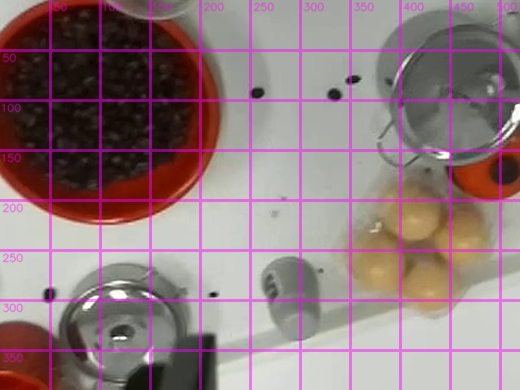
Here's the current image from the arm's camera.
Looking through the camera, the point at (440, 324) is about 76 centimeters away.
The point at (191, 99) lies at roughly 66 centimeters from the camera.
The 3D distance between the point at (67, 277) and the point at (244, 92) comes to 21 centimeters.
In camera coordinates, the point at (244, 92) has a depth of 68 centimeters.
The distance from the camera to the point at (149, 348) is 73 centimeters.
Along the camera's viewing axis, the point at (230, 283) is 74 centimeters out.
